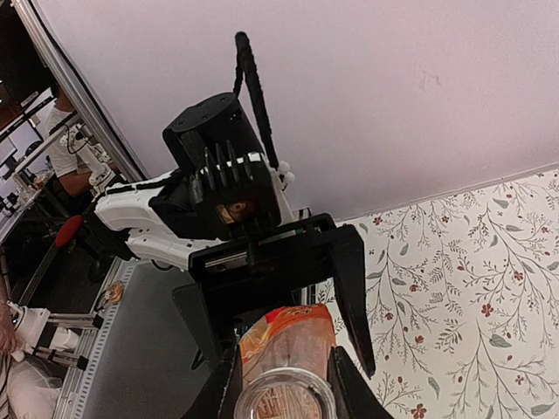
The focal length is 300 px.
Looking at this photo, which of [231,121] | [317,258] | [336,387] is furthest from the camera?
[231,121]

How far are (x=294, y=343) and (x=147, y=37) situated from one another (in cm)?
47.5

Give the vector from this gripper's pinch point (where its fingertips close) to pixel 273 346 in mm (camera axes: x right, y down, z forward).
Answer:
(-4, 5, 22)

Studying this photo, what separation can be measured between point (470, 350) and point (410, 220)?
250 mm

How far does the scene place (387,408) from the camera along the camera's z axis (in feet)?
0.953

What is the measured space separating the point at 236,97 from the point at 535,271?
0.456 m

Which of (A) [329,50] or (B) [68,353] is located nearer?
(A) [329,50]

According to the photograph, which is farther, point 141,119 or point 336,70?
point 141,119

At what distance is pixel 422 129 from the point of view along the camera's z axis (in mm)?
467

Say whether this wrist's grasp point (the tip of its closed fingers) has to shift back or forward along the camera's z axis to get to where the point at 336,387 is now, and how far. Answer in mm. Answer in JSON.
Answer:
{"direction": "back", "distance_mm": 19}

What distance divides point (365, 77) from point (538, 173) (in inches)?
15.48

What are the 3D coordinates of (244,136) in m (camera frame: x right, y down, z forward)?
(-0.026, -0.051, 0.209)

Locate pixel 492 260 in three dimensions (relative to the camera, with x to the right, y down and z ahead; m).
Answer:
(0.319, 0.079, 0.366)

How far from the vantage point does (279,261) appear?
178 millimetres

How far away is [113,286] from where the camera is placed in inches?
25.31

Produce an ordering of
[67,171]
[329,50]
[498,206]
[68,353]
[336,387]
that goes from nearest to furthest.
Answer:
[336,387], [329,50], [498,206], [68,353], [67,171]

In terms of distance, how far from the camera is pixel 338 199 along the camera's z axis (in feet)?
1.926

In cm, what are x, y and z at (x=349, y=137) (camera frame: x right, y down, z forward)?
(11.9, -12.1, 49.3)

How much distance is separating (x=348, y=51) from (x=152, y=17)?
30.6 centimetres

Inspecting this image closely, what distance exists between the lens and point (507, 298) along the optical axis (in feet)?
1.037

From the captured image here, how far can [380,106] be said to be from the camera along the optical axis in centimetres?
44.8

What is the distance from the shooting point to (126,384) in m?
0.443

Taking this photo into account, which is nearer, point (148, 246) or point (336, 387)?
point (336, 387)

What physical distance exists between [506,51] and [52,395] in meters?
1.159

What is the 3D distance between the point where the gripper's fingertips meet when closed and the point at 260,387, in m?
0.016

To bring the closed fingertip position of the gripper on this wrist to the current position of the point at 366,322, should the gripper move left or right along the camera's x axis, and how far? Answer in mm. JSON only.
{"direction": "right", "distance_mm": 45}

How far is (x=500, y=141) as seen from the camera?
458 millimetres
